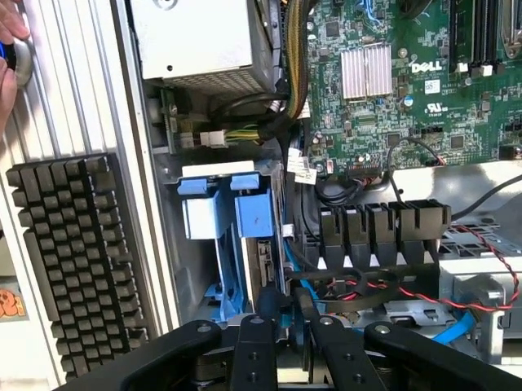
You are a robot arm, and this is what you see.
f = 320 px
Q1. Which direction of camera yaw, left or right, would take the small silver heatsink at [367, 65] farther from the middle of the image?
A1. Left.

Q2. Would turning the camera right swing it toward or away from the black keyboard at [78, 236]?
A2. Away from.

